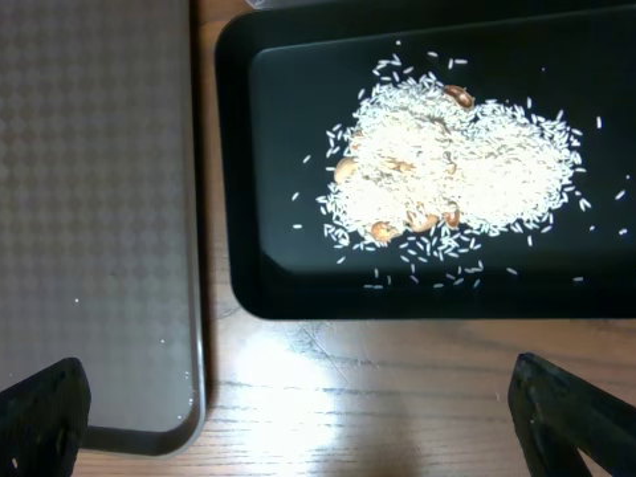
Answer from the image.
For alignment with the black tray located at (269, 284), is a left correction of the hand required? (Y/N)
Y.
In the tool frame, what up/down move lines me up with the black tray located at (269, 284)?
Down 8.7 centimetres.
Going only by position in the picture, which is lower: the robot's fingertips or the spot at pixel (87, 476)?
The spot at pixel (87, 476).
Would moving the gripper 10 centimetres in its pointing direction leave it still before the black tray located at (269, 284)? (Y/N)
Y.
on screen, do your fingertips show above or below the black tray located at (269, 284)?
Below.
